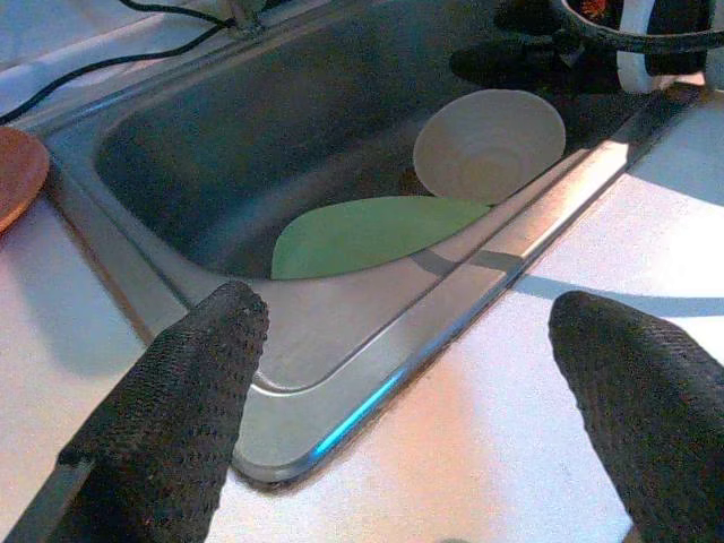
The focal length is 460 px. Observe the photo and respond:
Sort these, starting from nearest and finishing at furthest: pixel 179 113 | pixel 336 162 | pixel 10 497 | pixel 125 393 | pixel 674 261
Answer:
pixel 125 393 → pixel 10 497 → pixel 674 261 → pixel 179 113 → pixel 336 162

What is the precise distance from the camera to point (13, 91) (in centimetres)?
42.0

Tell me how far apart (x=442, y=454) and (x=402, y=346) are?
1.67 inches

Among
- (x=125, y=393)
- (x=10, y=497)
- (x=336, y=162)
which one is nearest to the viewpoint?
(x=125, y=393)

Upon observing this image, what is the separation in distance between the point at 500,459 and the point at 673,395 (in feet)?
0.29

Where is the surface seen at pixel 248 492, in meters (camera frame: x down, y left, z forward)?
(0.069, 0.038, 0.147)

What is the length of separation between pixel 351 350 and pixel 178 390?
4.59 inches

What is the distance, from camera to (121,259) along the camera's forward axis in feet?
0.81

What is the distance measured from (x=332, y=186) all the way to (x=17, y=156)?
321 mm

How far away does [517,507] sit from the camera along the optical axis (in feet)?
0.44

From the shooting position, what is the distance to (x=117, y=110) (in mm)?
401

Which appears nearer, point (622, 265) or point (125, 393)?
point (125, 393)

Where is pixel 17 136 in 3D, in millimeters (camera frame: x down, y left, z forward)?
(-107, 261, 339)

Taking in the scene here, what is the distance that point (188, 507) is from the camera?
0.07 meters

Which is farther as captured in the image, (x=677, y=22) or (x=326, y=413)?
(x=677, y=22)

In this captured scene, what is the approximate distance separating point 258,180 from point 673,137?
401 mm

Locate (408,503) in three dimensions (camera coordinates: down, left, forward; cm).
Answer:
(6.9, -1.3, 13.9)

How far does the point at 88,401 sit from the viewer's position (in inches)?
7.00

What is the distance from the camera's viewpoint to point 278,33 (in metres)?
0.49

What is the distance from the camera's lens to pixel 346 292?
20.3cm

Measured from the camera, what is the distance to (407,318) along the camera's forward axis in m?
0.18
